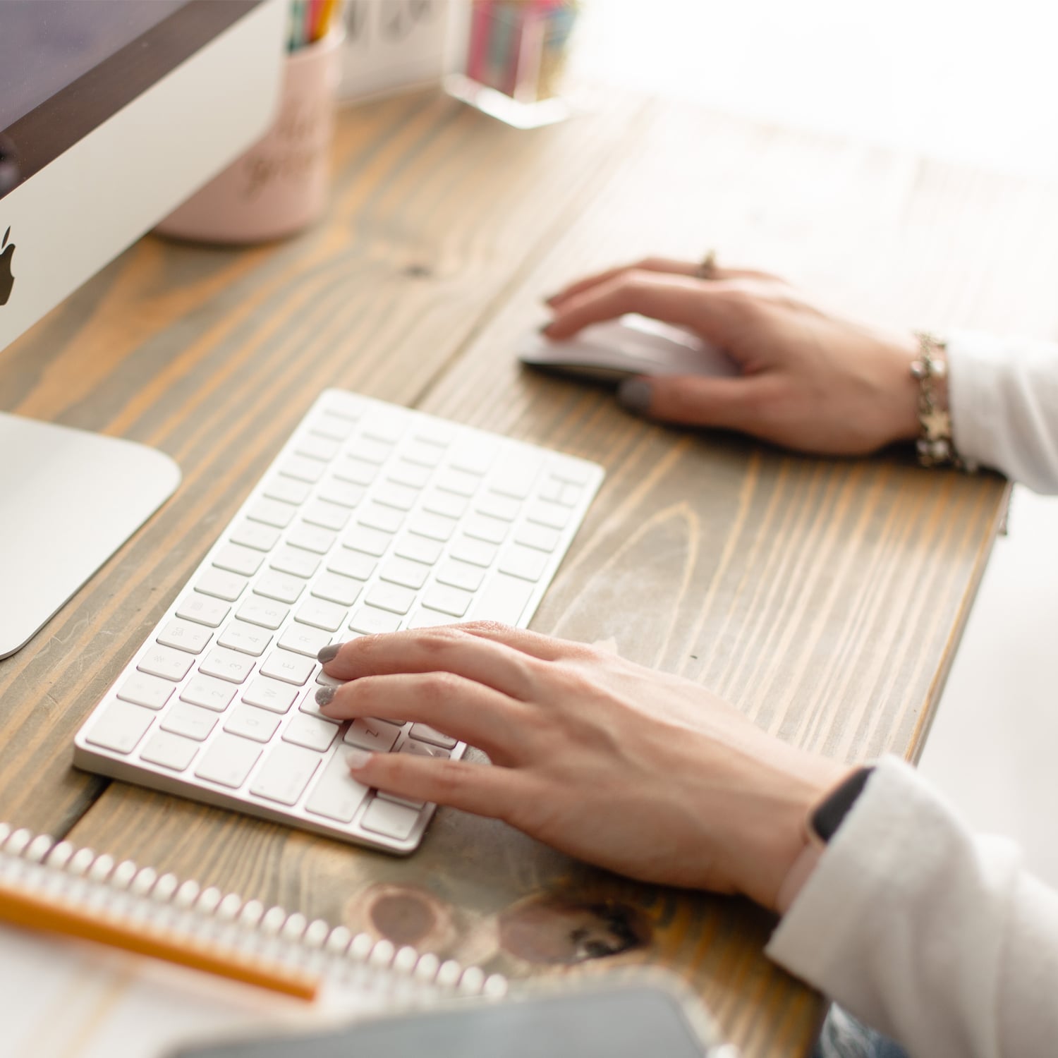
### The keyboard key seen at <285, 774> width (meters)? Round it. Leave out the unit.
0.02

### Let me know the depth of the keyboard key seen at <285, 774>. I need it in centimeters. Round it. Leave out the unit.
60

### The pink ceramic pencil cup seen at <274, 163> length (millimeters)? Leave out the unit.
113

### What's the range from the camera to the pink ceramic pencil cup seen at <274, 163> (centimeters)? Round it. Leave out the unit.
85

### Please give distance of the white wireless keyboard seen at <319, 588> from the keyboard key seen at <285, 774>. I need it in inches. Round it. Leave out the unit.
3

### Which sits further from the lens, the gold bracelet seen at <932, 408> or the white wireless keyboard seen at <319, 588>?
gold bracelet

